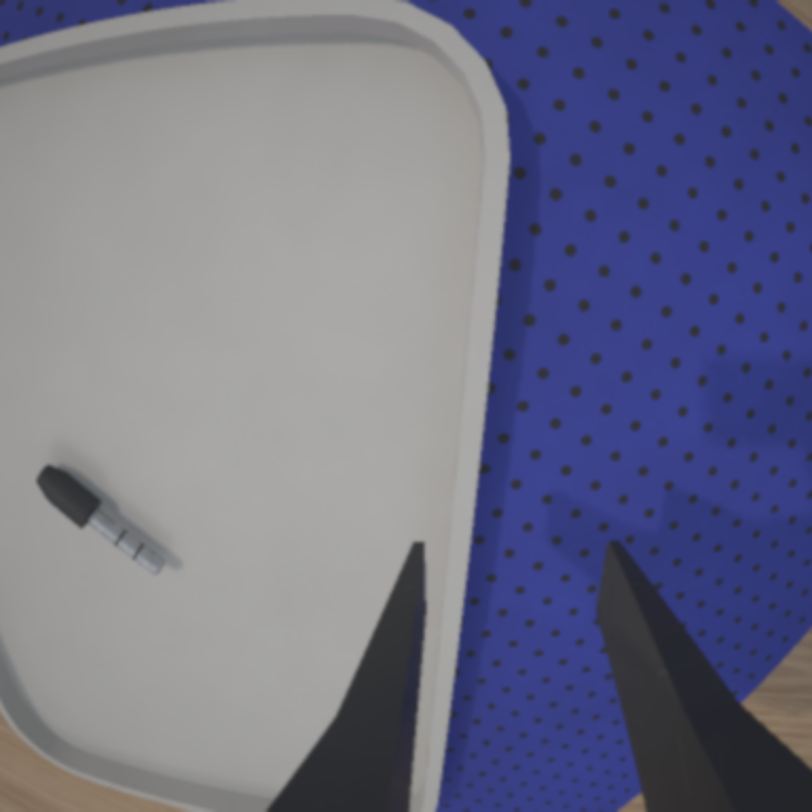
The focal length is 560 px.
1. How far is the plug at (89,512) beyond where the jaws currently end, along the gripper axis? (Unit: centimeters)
4.4
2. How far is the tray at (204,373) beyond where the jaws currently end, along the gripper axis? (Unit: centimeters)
5.5
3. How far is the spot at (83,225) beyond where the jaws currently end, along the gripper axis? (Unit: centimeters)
5.3
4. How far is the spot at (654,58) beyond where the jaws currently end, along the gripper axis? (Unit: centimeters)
6.2
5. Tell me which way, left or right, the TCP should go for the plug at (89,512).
left
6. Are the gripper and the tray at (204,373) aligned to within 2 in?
no
